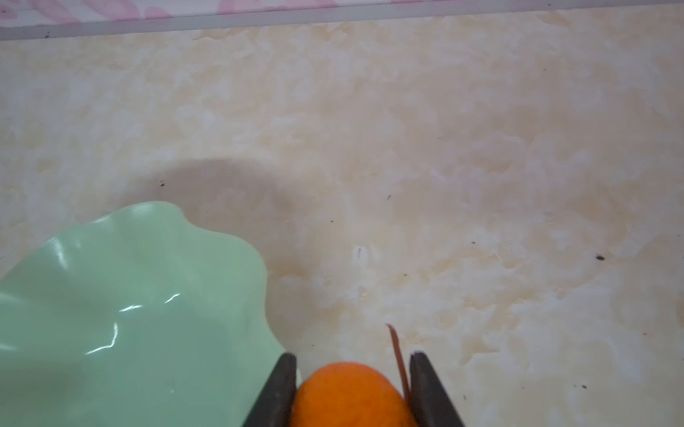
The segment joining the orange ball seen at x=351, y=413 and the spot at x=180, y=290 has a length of 213 mm.
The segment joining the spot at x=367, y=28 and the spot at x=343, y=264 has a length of 212 mm.
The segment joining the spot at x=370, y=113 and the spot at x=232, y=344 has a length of 207 mm.
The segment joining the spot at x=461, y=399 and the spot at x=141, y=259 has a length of 239 mm.
